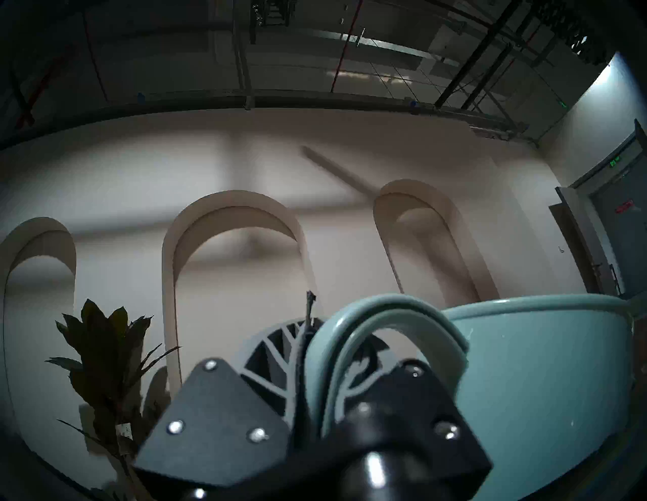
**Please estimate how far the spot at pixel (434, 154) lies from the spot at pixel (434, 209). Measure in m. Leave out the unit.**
0.51

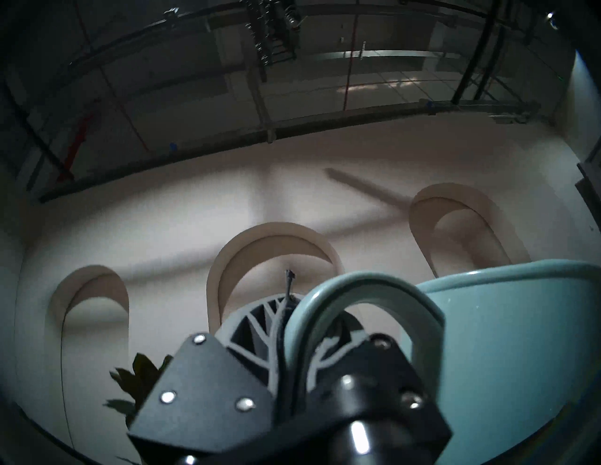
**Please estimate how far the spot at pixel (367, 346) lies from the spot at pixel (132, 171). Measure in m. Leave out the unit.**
2.32

